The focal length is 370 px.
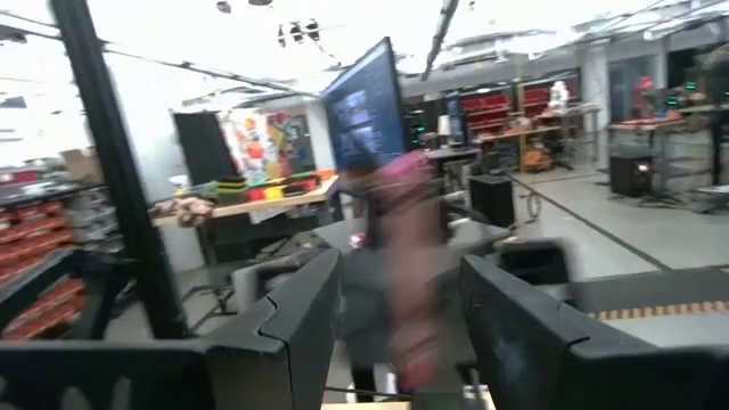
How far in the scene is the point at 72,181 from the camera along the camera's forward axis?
3038 mm

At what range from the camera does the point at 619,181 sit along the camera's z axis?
3.880m

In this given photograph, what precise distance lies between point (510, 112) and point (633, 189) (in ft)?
6.156

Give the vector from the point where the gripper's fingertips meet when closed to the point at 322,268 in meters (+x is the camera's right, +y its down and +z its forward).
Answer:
(-0.022, -0.002, -0.012)

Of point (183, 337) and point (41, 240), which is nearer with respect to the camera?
point (183, 337)

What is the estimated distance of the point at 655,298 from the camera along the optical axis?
7.067 feet

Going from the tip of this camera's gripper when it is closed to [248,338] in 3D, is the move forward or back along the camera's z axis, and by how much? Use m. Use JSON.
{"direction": "back", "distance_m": 0.050}

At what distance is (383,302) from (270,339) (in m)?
0.150

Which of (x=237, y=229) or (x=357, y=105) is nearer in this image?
(x=357, y=105)

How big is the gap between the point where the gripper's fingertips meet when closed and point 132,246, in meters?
0.444

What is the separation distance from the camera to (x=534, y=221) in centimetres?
374.5

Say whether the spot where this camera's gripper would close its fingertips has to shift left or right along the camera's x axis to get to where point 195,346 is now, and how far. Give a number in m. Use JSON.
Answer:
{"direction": "left", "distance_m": 0.027}

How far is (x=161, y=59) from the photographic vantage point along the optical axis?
3.589m

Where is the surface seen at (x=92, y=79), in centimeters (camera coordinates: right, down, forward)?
(-30.1, -14.0, 40.3)

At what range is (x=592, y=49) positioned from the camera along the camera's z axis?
477.9 centimetres

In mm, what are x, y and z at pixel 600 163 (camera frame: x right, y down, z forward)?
(3049, -557, 4795)

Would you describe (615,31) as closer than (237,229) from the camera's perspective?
No

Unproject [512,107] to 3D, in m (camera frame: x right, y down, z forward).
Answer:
(1.982, -1.346, 5.049)

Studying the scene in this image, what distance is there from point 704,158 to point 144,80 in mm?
5290

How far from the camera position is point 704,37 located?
4.358 meters

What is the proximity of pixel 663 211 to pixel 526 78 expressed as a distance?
241.4 centimetres

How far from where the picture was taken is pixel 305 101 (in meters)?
4.947

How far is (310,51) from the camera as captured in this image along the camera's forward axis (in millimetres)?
4489

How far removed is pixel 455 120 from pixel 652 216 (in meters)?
2.012

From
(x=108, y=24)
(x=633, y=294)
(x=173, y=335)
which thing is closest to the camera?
(x=173, y=335)

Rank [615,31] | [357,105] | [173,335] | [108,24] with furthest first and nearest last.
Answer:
[615,31]
[108,24]
[357,105]
[173,335]

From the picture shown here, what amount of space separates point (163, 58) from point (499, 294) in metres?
4.321
